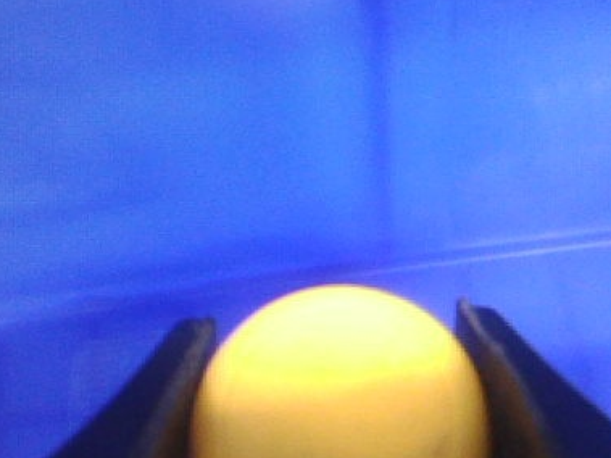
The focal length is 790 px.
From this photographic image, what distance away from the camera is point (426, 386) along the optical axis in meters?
0.097

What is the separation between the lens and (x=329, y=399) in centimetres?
9.7

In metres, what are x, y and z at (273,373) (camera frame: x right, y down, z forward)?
(-0.004, 0.018, 0.100)

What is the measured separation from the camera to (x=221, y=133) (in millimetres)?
109

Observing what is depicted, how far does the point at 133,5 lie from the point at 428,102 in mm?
43

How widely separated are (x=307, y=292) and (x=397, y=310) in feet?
0.043

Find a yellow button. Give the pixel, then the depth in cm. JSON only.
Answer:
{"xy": [339, 426], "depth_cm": 9.5}

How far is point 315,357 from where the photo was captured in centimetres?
10.1

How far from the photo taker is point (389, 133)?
11.3 cm

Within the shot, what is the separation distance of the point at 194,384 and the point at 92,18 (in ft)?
0.146

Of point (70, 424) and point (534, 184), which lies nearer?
point (534, 184)

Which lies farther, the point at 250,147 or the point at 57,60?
the point at 250,147

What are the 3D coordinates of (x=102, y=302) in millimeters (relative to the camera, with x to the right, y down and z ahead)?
(-44, 16, 174)

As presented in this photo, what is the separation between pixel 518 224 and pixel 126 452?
0.317 feet

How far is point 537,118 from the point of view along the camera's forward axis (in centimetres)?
11.4

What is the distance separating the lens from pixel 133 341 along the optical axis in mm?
176

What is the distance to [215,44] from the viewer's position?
3.53 inches

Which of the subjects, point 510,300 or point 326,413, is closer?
point 326,413
